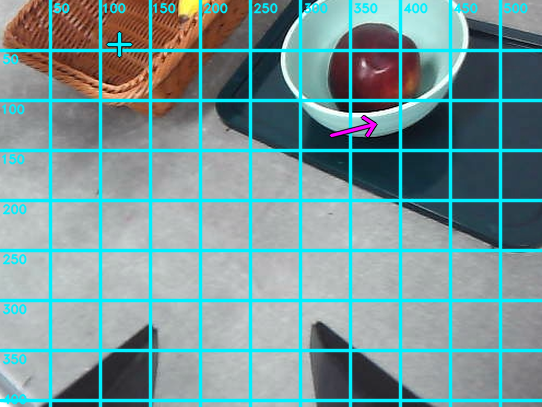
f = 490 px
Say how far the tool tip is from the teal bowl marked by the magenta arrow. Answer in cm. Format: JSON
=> {"answer_cm": 23}
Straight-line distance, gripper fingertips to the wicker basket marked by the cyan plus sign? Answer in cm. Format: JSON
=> {"answer_cm": 43}
